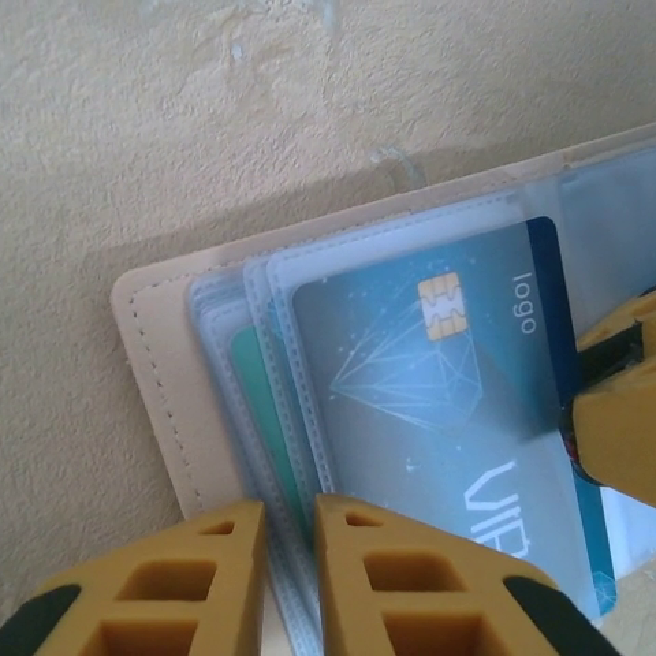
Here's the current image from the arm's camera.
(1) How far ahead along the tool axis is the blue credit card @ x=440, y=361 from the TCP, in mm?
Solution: 15 millimeters
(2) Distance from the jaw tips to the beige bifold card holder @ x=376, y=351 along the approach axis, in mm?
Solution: 13 millimeters
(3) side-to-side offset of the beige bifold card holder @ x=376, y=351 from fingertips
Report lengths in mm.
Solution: 16 millimeters to the right
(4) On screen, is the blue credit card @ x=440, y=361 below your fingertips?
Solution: no
